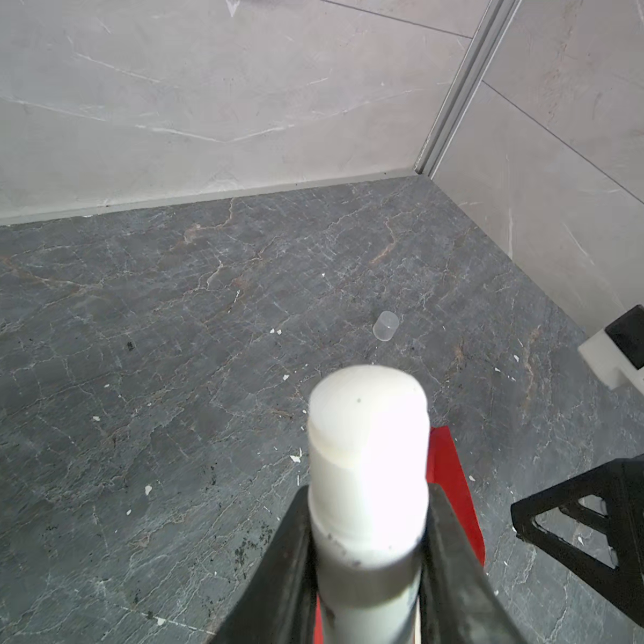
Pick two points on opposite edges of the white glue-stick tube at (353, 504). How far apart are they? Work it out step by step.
Physical span ≈ 2.4 cm
Edges: (308, 504), (427, 504)
Span in pixels = 427 − 308 = 119 px
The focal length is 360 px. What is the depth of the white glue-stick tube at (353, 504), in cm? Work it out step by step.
Depth = focal length × physical span ÷ span in pixels = 360 × 2.4 ÷ 119 = 7.3 cm
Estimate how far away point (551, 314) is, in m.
0.604
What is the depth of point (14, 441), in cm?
25.8
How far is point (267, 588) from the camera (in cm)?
6.6
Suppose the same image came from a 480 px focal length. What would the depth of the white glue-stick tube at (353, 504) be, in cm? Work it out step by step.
Depth = focal length × physical span ÷ span in pixels = 480 × 2.4 ÷ 119 = 9.7 cm
